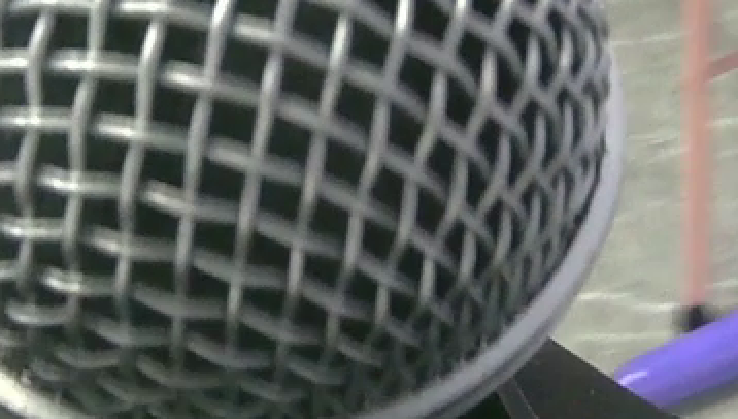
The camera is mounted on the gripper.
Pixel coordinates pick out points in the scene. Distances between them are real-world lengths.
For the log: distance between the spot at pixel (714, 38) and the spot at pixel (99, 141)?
27.1 in
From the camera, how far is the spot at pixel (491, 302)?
2.7 in
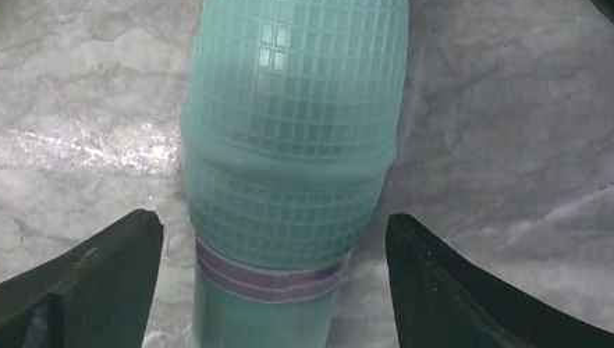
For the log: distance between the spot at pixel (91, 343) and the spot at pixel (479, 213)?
4.0 in
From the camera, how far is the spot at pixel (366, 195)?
4.9 in
